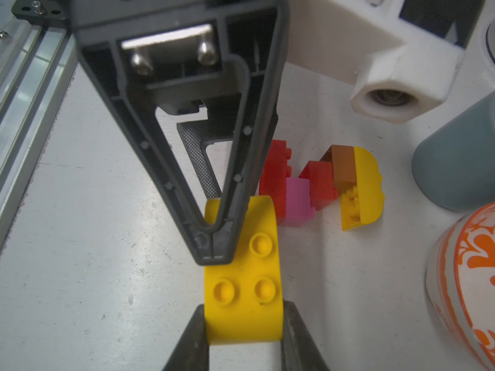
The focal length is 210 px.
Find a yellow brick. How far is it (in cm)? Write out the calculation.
Pixel: (242, 285)
Endpoints: (204, 272), (279, 267)
Apparent size = √((279 − 204)² + (272 − 267)²) = 75 px
Physical size ≈ 3.2 cm
Distance = focal length × physical size / apparent size = 210 × 3.2 / 75 = 9.0 cm
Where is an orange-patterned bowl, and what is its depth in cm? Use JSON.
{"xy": [469, 276], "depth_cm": 13.3}
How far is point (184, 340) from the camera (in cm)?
7.1
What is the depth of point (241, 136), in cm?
7.1
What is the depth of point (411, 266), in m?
0.184
